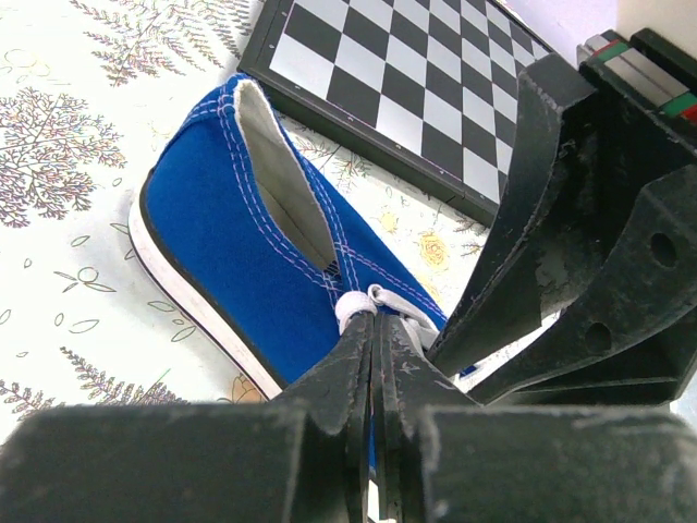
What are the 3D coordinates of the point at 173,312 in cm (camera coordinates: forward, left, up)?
(20.0, 7.2, -2.1)

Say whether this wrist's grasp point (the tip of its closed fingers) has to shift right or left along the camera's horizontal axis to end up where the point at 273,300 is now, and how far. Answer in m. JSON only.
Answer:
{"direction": "left", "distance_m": 0.037}

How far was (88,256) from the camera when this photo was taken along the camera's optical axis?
0.19 m

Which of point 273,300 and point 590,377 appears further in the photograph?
point 273,300

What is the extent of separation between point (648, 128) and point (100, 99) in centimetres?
22.6

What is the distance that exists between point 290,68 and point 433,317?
0.553 ft

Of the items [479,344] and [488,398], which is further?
[479,344]

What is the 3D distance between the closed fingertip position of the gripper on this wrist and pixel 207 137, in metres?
0.09

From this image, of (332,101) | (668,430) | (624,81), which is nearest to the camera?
(668,430)

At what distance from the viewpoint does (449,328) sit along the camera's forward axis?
0.16 m

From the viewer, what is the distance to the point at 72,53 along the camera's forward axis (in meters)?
0.23

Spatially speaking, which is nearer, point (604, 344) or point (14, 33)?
point (604, 344)

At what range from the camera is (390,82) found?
1.054 ft

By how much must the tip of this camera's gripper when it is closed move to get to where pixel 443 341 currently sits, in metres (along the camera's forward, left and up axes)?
(0.018, -0.025, -0.009)

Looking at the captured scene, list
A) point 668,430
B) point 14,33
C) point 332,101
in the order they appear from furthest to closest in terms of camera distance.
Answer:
1. point 332,101
2. point 14,33
3. point 668,430

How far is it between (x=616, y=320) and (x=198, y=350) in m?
0.16

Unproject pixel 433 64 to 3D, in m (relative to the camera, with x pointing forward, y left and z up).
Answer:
(0.363, -0.068, 0.154)

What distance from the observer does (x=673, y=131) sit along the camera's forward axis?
88 millimetres

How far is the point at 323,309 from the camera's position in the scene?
0.18 m

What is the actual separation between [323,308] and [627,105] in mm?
118

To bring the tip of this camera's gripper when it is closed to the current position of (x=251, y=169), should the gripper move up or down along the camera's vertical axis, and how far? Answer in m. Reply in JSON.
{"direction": "up", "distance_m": 0.054}

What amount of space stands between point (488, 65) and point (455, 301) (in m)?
0.24

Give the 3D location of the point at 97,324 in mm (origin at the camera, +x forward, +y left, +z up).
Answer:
(184, 95, -24)

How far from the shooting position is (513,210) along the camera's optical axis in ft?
0.45

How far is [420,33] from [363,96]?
122mm

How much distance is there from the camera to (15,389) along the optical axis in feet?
0.54

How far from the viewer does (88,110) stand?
0.725 ft
